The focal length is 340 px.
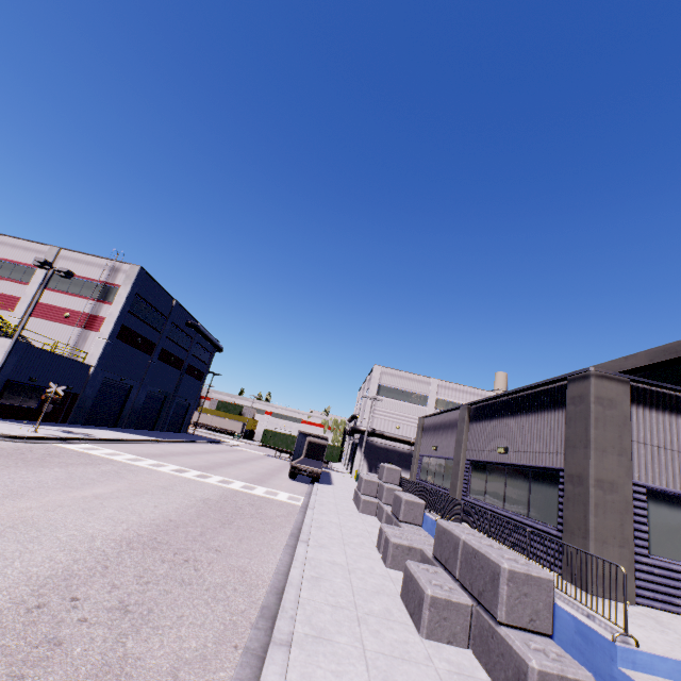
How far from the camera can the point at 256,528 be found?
12.4 metres

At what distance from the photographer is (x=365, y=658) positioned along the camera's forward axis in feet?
18.4

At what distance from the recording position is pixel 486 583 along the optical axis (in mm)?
6664

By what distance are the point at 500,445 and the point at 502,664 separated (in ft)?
26.2

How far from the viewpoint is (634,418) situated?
8578mm

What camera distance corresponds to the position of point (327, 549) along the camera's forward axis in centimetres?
1095

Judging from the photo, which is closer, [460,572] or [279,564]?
[460,572]

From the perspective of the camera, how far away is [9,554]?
666 cm

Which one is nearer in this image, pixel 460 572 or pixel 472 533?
pixel 460 572

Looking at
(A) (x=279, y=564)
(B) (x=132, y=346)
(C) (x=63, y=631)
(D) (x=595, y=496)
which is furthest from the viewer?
(B) (x=132, y=346)

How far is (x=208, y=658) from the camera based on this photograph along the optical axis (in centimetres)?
514

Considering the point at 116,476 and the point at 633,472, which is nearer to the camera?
the point at 633,472

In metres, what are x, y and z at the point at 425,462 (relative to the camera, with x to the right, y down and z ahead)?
(5.47, 7.87, 22.00)

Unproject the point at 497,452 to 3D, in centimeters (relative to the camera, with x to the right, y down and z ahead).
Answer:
(594, 425, 1288)

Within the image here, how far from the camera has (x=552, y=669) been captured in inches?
198

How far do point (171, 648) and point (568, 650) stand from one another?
20.9ft

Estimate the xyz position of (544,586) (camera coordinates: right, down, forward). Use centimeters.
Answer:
(371, 448, 619)

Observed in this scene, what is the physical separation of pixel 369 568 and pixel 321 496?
12.3 metres

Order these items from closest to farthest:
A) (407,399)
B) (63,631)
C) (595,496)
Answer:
1. (63,631)
2. (595,496)
3. (407,399)

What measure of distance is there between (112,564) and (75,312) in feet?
102

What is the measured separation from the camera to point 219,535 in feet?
35.0

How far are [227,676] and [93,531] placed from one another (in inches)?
239

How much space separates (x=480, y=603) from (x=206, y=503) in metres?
11.2
